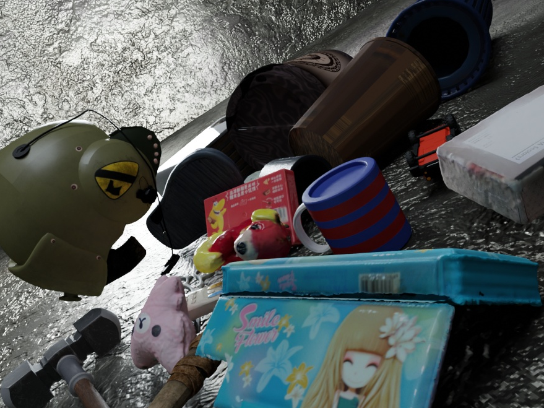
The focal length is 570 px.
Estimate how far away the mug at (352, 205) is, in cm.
54.0
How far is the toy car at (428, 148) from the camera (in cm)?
58.2
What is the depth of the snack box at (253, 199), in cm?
68.0
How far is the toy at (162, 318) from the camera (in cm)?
55.6
